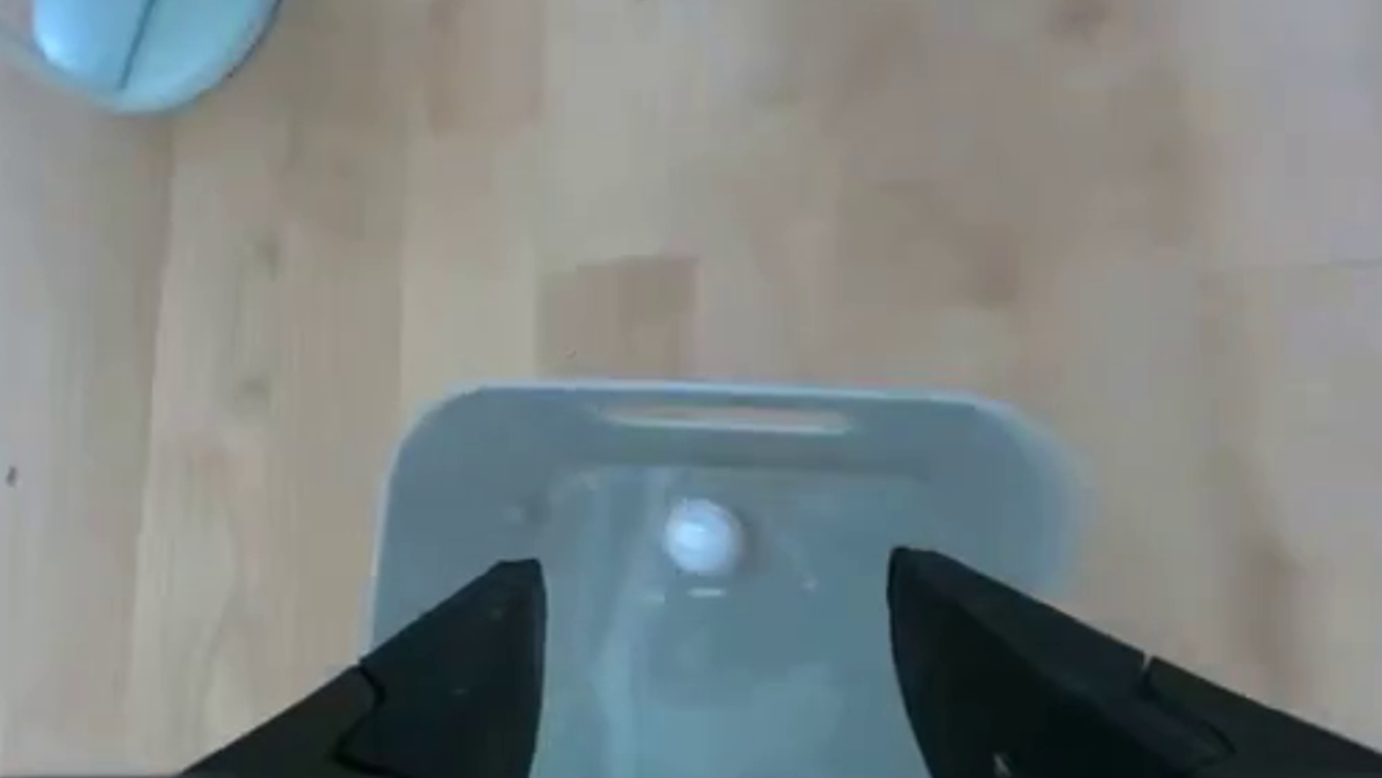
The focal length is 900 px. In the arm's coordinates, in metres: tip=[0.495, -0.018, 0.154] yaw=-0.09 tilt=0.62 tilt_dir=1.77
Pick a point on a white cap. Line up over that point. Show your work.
White cap: at (699, 538)
Spot straight below the gripper: (773, 609)
Offset right in the image ≈ -0.018 m
Offset up in the image ≈ 0.017 m
Image right, in the arm's axes = (cos(yaw), sin(yaw)) = (cos(-0.09), sin(-0.09)) = (0.996, -0.090)
Image up, in the arm's axes = (-sin(yaw), cos(yaw)) = (0.090, 0.996)
Move = offset right × image right + offset up × image up = -0.018 × (0.996, -0.090) + 0.017 × (0.090, 0.996) = (-0.016, 0.019) m
Goal = tip + move = (0.495, -0.018) + (-0.016, 0.019) = (0.479, 0.001) m
Length of the move = √((-0.016)² + 0.019²) = 0.025 m
Already lined up (within 0.02 m)? 0.025 ≥ 0.02, so no
